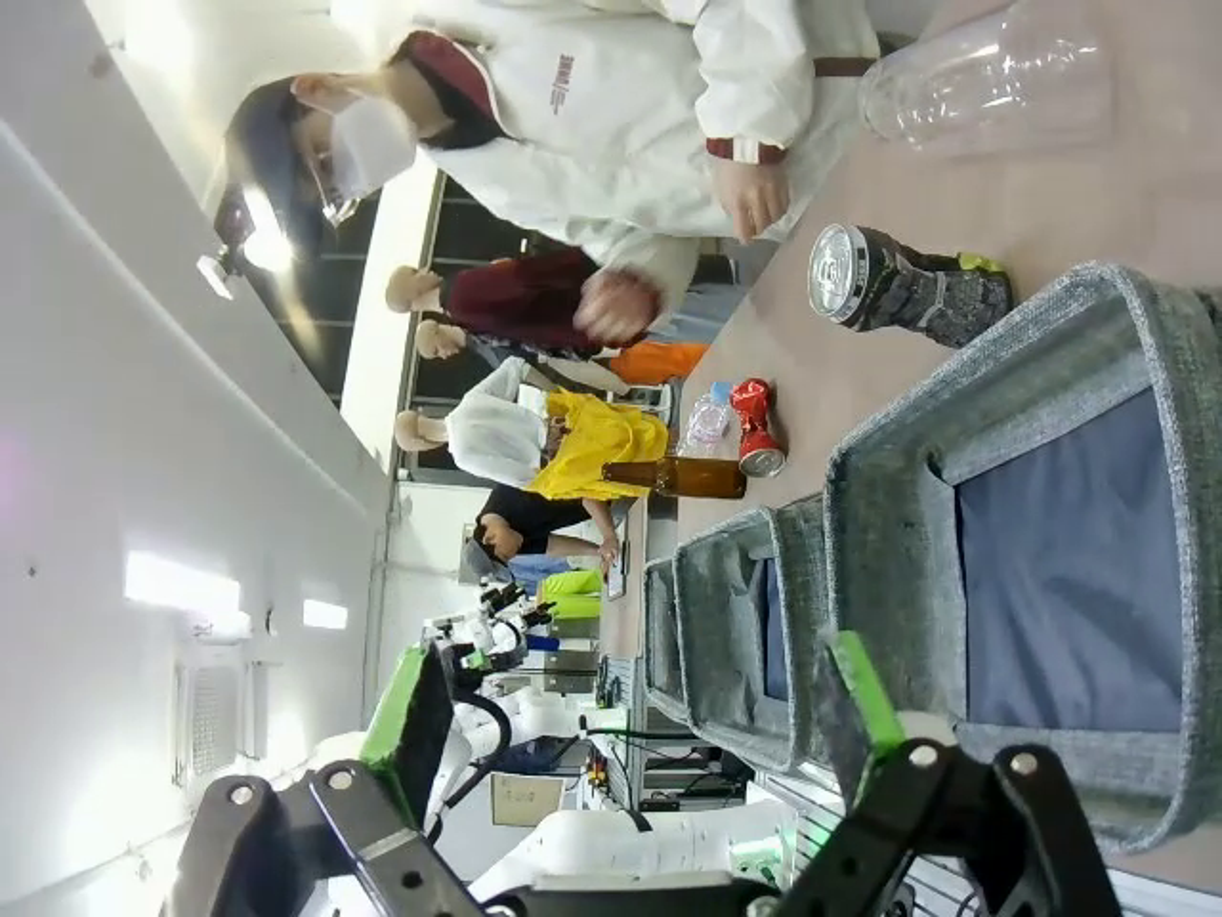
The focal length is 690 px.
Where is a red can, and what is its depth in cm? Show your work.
Position in the image: (760, 457)
Endpoints: (752, 378), (764, 477)
Size in pixels = sqrt((764 - 752)^2 + (477 - 378)^2) = 100 px
True size ≈ 12.0 cm
Depth = focal length * true size / size in pixels = 690 * 12.0 / 100 = 82.8 cm
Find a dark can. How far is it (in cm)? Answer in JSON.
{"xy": [871, 281], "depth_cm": 35.3}
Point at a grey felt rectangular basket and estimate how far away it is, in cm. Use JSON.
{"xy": [1110, 335], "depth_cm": 25.9}
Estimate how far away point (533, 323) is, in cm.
219.9
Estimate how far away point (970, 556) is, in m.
0.407
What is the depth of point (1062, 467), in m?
0.324
